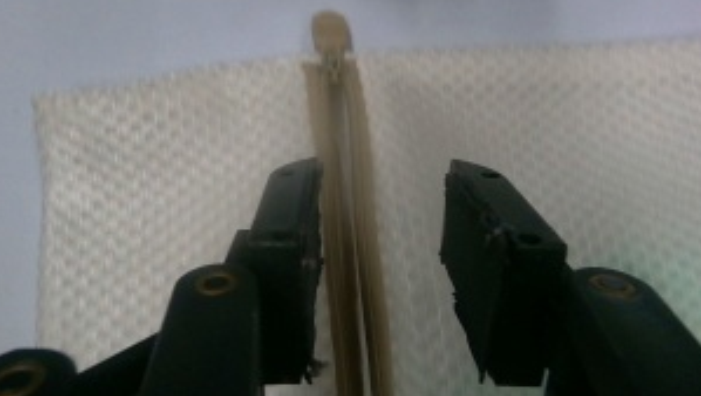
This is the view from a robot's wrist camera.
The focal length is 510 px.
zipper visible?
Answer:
yes
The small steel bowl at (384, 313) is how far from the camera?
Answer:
not in frame
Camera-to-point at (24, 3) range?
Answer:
approx. 14.8 cm
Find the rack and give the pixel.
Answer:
rack not visible
